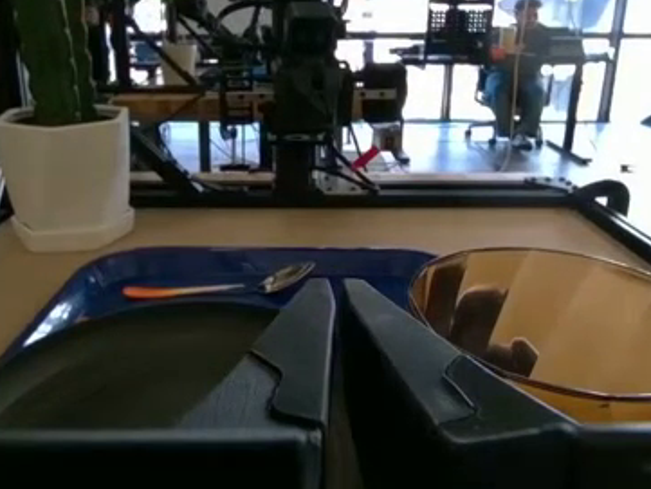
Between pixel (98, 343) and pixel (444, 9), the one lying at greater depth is pixel (444, 9).
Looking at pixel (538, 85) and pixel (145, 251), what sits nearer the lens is pixel (145, 251).
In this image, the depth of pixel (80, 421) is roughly 0.355 m.
